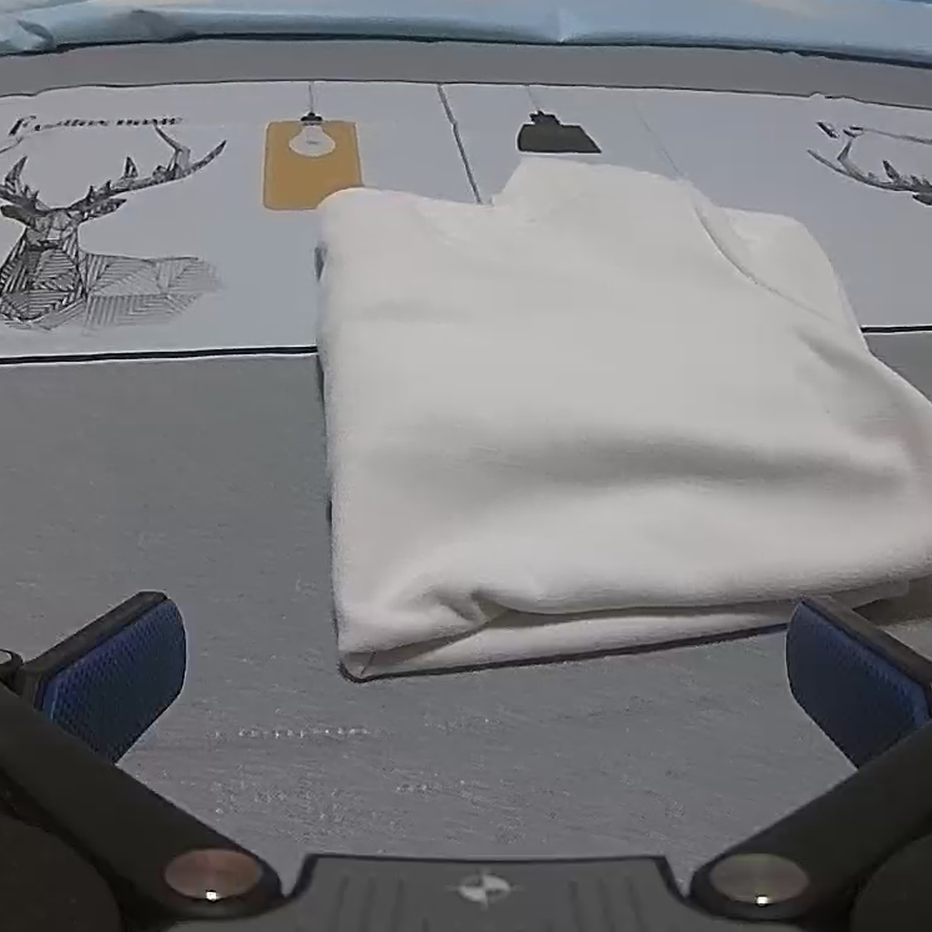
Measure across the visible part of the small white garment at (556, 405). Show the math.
Physical size ≈ 22.4 cm
Endpoints: (327, 431), (889, 369)
Size in pixels = sqrt((889 - 327)^2 + (431 - 369)^2) = 565 px
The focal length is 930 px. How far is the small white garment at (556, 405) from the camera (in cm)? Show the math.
Distance from the camera = focal length * physical size / size in pixels = 930 * 22.4 / 565 = 36.9 cm
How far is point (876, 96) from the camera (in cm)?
77.3
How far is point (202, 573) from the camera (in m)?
0.327
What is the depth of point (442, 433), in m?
0.338
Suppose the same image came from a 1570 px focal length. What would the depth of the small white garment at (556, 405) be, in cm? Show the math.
Distance from the camera = focal length * physical size / size in pixels = 1570 * 22.4 / 565 = 62.2 cm
